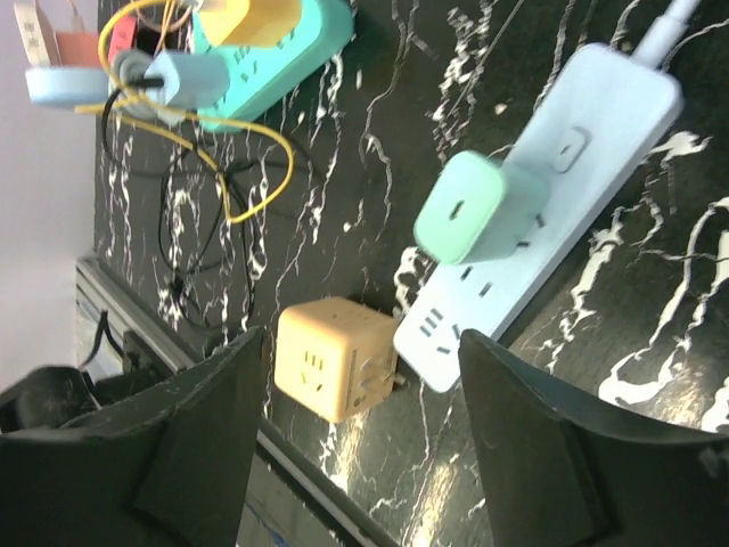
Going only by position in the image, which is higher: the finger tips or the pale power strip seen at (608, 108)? the pale power strip seen at (608, 108)
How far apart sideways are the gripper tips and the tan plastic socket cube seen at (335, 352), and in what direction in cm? left: 1.7
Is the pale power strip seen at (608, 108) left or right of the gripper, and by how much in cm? right: 9.4
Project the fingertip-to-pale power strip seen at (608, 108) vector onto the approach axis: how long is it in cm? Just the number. 7.7
